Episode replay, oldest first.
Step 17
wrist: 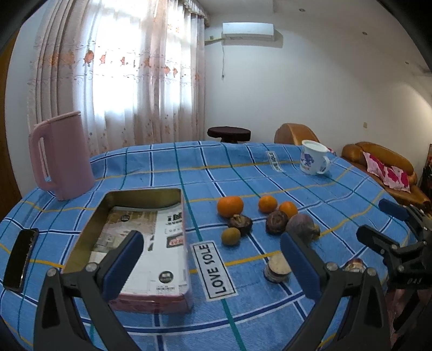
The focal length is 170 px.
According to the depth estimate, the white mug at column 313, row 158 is 45 centimetres from the camera.
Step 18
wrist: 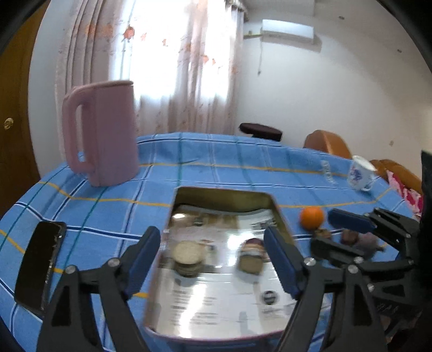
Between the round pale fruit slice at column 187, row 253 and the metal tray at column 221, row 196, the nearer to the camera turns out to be the round pale fruit slice.
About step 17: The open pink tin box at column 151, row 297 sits 11 centimetres from the camera.
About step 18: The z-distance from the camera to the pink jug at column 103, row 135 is 25 centimetres.
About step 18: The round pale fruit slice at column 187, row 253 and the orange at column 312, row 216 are 20 centimetres apart.
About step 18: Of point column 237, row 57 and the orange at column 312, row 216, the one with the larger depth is point column 237, row 57.
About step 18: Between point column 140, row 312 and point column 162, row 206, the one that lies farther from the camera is point column 162, row 206.
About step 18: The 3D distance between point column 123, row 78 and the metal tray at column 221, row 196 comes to 97 centimetres.
